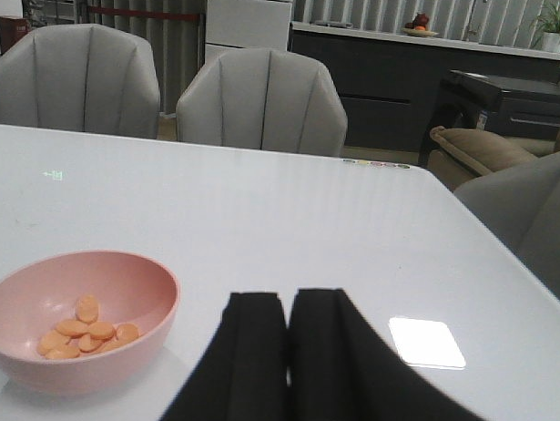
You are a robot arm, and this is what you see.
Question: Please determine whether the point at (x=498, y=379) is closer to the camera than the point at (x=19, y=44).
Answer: Yes.

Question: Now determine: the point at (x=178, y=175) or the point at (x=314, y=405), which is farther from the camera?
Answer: The point at (x=178, y=175).

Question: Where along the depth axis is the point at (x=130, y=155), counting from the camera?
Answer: About 80.4 cm.

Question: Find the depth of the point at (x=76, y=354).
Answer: About 34.9 cm.

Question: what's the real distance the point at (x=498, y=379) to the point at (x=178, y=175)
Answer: About 53.9 cm.

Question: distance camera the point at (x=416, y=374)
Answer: About 8.0 cm.

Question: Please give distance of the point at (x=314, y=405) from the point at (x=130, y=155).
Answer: About 78.8 cm.

